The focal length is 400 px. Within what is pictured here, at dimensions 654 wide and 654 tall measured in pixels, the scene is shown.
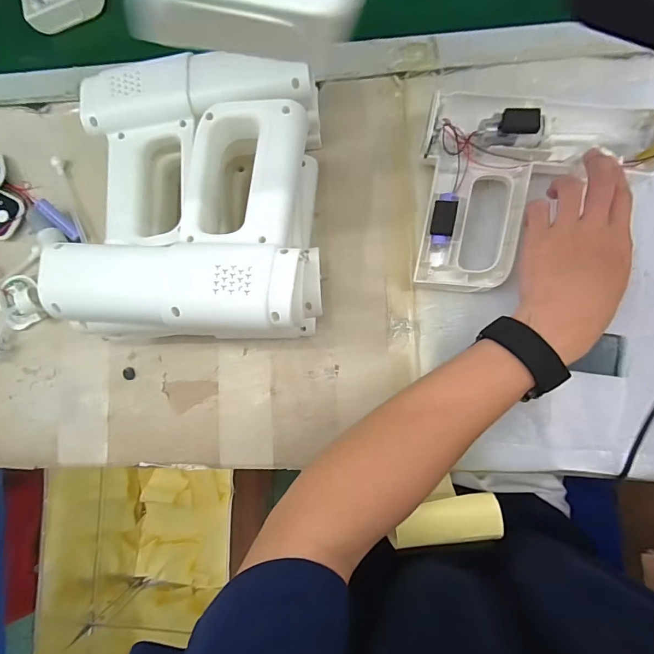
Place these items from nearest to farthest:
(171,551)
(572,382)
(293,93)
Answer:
(293,93), (572,382), (171,551)

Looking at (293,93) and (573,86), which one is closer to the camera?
(293,93)

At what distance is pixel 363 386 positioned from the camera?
1.311 ft

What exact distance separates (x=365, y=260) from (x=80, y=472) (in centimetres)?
84.0

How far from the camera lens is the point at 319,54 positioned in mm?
445

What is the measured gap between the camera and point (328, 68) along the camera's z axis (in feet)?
1.473

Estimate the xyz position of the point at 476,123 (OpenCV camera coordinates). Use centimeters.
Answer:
(14.1, -19.2, 39.6)

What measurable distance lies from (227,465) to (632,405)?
390mm

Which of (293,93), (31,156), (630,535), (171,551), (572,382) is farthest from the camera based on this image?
(171,551)

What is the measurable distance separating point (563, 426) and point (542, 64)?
360mm

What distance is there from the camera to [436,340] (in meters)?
0.395

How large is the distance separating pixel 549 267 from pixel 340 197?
20.7 cm

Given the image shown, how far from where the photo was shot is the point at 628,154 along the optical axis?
15.70 inches

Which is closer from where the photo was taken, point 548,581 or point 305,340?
point 548,581

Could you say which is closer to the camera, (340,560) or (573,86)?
(340,560)

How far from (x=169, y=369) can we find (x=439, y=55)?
0.431 meters

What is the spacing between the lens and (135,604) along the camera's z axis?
982mm

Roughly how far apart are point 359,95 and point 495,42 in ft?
0.492

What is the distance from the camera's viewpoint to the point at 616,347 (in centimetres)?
38.7

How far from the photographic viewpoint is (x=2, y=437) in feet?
1.348

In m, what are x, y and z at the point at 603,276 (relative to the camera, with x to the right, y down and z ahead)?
(0.203, -0.036, 0.305)

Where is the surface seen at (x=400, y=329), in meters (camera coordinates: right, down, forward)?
(0.073, 0.004, 0.401)

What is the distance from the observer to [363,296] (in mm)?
408
